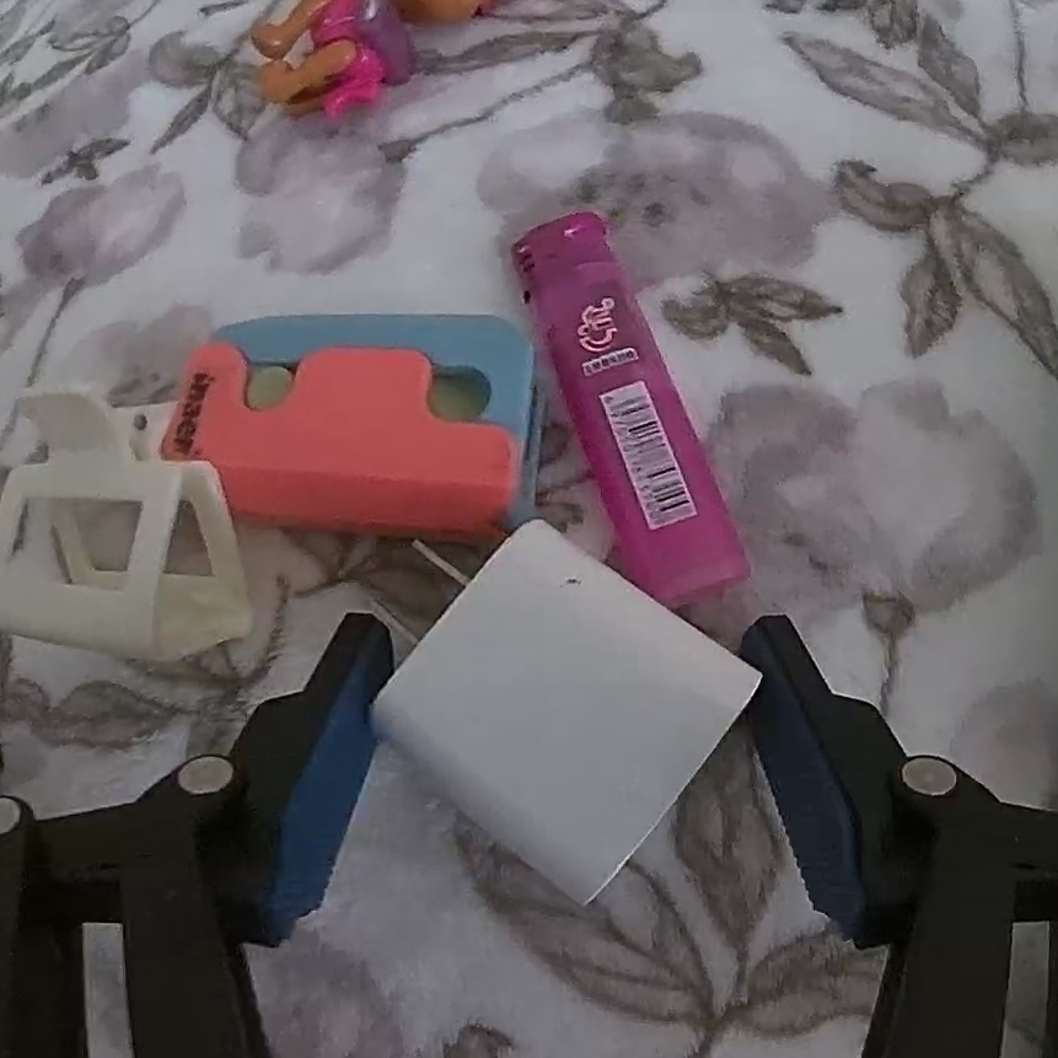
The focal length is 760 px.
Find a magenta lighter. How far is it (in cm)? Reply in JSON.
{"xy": [677, 537], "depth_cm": 12.4}
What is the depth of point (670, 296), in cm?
15.4
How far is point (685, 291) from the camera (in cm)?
15.4
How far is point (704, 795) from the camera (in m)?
0.114
